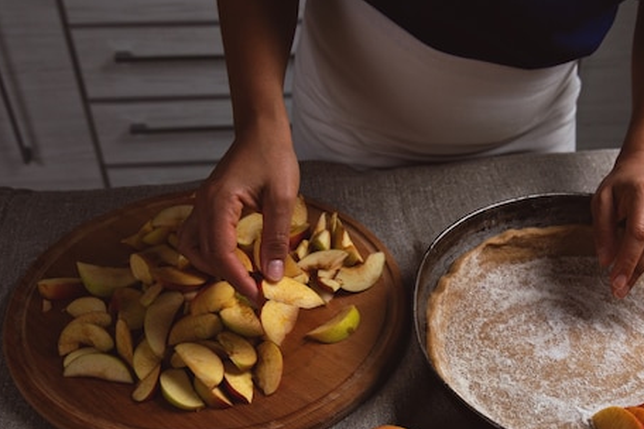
Can you estimate how long the pile of apple slices at x=204, y=312 is? Answer in a sentence.

The estimated length of the pile of apple slices at x=204, y=312 is 23.3 centimetres.

How far do you reckon the pile of apple slices at x=204, y=312 is from the pie dough at x=582, y=337? Answer in a sentence.

The 3D distance between the pile of apple slices at x=204, y=312 and the pie dough at x=582, y=337 comes to 27.4 centimetres.

